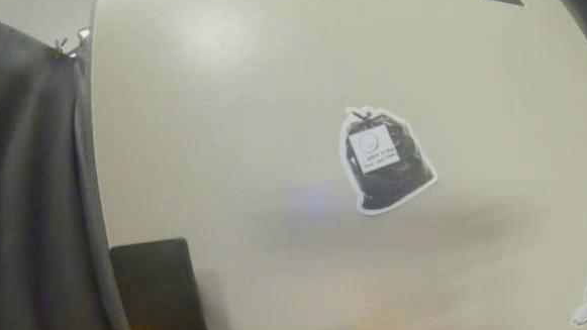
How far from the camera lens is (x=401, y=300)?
14.4 cm

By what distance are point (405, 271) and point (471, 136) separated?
91 millimetres

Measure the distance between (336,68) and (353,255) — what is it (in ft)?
0.359

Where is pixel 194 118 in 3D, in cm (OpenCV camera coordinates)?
(-4.8, -2.8, 15.8)

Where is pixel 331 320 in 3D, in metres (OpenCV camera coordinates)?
(0.020, 0.084, 0.141)

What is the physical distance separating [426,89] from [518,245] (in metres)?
0.113

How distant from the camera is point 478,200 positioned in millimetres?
157

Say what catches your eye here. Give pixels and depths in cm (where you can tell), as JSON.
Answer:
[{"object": "white shoe cabinet door", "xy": [320, 63], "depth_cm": 16.8}, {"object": "black bag sticker", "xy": [385, 158]}]

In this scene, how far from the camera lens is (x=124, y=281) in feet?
0.352

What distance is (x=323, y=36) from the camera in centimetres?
17.3

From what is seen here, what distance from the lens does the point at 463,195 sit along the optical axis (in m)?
0.157

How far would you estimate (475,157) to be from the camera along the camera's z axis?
6.38 inches

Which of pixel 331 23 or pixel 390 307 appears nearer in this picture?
pixel 390 307

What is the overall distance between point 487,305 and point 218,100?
0.628 feet

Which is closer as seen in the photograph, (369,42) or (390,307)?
(390,307)

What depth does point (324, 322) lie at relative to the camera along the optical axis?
140 millimetres

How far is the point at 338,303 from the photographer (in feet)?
0.468
